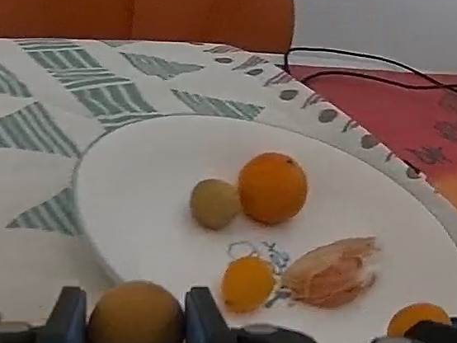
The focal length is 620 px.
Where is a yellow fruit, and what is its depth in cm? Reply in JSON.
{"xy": [216, 203], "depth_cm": 32.2}
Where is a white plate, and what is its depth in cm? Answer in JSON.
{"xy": [138, 176], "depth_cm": 32.4}
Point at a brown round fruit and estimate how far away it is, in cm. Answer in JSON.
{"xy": [134, 333], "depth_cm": 12.9}
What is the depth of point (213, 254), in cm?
31.0
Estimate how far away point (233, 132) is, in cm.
37.3
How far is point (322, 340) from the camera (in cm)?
26.5
